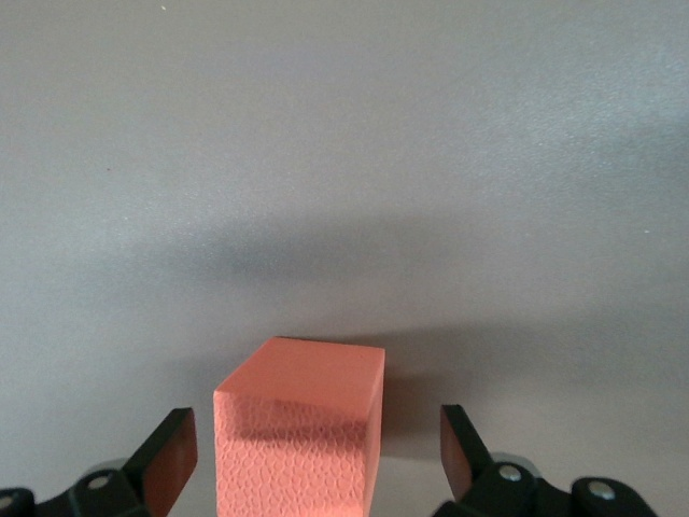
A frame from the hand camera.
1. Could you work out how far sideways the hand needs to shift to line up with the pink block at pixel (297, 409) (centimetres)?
0.7 left
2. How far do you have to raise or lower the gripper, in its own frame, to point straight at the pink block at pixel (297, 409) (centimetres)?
0.7 up
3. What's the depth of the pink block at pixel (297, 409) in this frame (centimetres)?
15.1
